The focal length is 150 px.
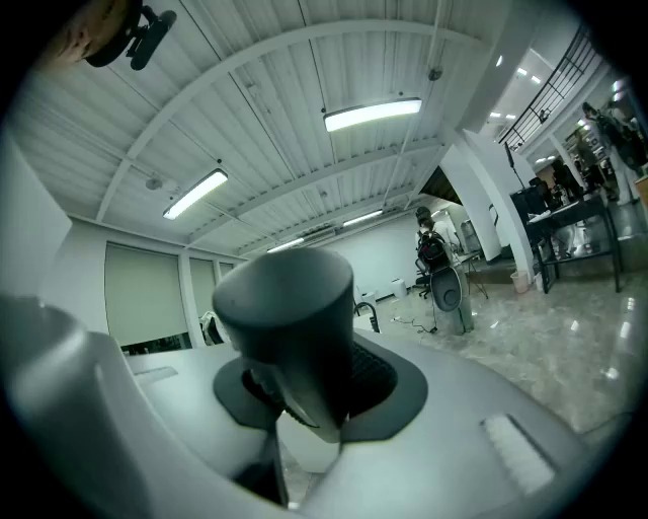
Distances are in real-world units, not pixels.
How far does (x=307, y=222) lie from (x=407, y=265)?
10.952ft

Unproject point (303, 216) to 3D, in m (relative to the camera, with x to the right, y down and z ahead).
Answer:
(-0.549, -0.961, 3.765)

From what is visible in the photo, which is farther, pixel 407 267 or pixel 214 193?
pixel 407 267

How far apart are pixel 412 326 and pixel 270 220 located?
140.15 inches

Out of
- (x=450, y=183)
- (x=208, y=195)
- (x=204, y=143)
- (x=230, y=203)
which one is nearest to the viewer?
(x=204, y=143)

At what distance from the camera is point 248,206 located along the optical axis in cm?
246.7

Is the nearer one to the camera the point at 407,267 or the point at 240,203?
the point at 240,203

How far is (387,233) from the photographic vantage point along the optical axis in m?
4.634

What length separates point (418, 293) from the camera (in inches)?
152.43

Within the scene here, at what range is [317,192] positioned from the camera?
116.63 inches

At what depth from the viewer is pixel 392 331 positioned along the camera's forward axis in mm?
2272

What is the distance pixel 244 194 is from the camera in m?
2.299

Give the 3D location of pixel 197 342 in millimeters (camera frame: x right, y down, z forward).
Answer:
(-2507, 1726, 2263)

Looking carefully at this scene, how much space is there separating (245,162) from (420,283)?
4.270 metres

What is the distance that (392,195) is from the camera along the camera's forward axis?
3.737 metres

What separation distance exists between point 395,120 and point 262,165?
2024 mm

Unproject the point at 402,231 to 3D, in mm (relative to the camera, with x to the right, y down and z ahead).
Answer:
(2476, -738, 4581)

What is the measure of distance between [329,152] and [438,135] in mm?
2127

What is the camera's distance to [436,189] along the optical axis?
3526 mm

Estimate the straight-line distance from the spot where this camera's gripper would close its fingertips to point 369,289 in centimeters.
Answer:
481.8

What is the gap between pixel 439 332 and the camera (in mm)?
1594

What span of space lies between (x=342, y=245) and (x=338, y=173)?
2.690 m

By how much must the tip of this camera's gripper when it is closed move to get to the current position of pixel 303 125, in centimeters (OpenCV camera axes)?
(-25.5, -160.7, 140.4)

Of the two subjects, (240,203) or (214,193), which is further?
(240,203)

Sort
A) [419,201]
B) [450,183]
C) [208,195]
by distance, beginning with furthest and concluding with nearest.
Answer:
[419,201]
[450,183]
[208,195]

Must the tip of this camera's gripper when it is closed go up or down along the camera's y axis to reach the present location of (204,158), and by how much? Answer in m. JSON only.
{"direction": "up", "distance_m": 1.224}

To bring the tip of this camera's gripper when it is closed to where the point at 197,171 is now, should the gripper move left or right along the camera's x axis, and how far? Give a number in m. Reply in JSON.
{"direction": "left", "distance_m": 1.659}
